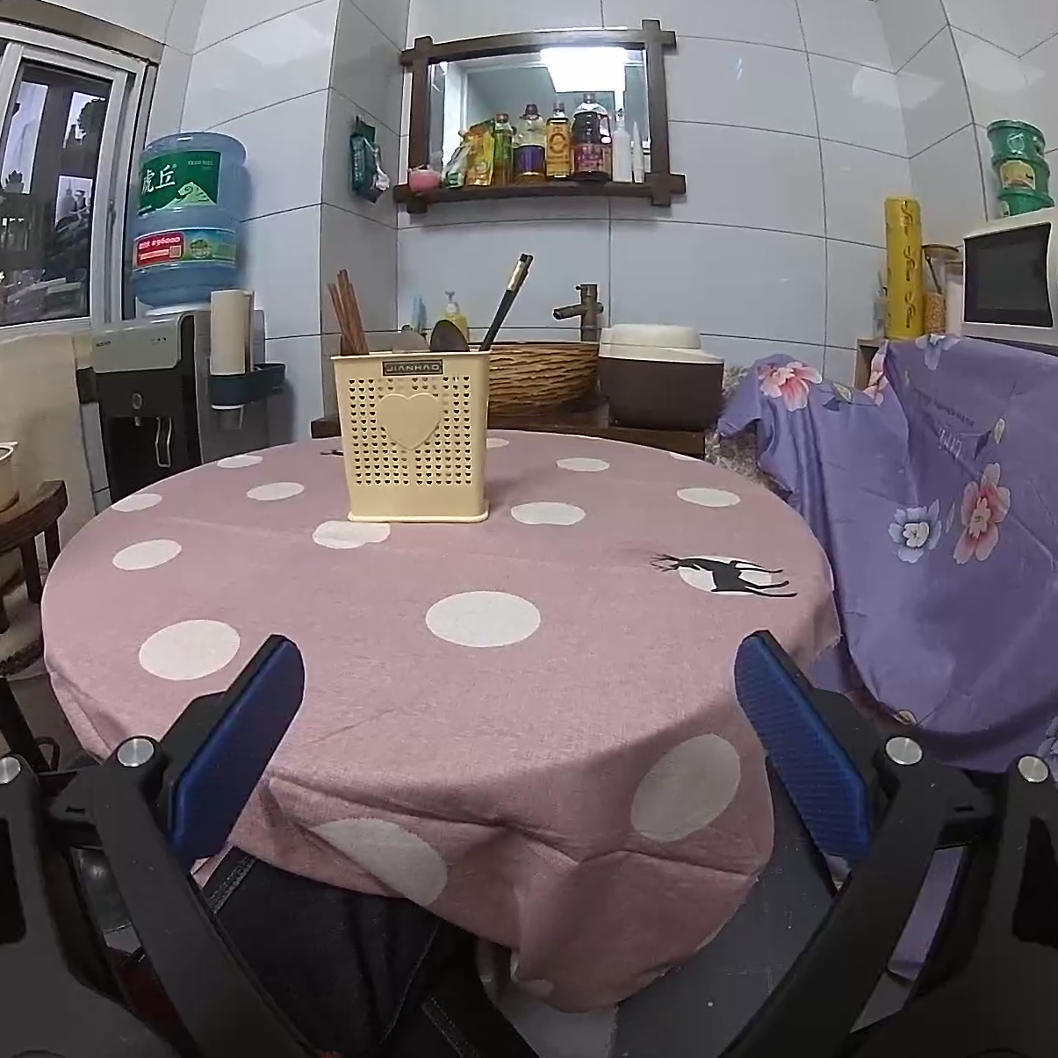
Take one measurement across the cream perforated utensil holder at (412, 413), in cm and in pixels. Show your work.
Physical size: about 13.0 cm
Edge pixels: (342, 436), (485, 436)
Size in pixels = 485 - 342 = 143 px
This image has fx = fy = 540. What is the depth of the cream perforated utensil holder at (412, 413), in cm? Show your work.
Distance from the camera = focal length * physical size / size in pixels = 540 * 13.0 / 143 = 49.1 cm
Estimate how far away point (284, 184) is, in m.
1.01
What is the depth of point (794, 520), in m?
0.49
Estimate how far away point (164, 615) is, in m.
0.30
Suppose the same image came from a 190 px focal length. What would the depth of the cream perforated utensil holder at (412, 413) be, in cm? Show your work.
Distance from the camera = focal length * physical size / size in pixels = 190 * 13.0 / 143 = 17.3 cm
